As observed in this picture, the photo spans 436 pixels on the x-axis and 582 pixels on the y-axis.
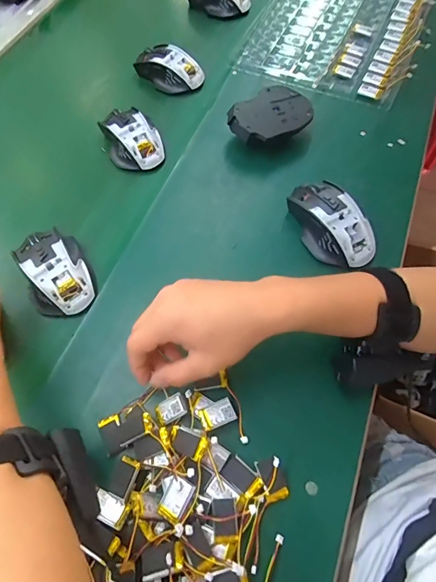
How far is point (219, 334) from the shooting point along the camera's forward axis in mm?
287

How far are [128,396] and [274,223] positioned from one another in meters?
0.26

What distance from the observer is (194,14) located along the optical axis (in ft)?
2.24

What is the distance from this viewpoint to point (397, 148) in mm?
527

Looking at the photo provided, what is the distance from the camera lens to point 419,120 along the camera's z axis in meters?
0.56

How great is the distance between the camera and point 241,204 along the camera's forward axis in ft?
1.57

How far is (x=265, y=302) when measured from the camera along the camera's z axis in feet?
0.96

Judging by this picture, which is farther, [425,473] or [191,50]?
[191,50]

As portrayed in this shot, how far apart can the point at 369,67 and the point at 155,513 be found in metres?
0.66

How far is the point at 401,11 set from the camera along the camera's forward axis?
652 millimetres

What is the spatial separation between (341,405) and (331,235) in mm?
173

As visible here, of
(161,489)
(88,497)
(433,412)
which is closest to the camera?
(88,497)

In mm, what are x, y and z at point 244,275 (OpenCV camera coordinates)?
(30, -20, 445)

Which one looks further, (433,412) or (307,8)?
(433,412)

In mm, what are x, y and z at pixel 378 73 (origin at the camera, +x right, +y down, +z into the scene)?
(242, -333, 583)

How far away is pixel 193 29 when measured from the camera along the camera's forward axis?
0.70 metres

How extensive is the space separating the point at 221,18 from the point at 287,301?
0.64 metres

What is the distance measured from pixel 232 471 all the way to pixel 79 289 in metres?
0.24

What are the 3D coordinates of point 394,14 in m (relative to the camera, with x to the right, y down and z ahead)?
(0.297, -0.470, 0.647)

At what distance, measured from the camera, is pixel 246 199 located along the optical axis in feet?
1.59

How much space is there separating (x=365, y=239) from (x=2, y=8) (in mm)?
799

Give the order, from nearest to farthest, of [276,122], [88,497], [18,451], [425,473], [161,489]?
1. [18,451]
2. [88,497]
3. [161,489]
4. [425,473]
5. [276,122]

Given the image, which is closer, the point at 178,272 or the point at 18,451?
the point at 18,451
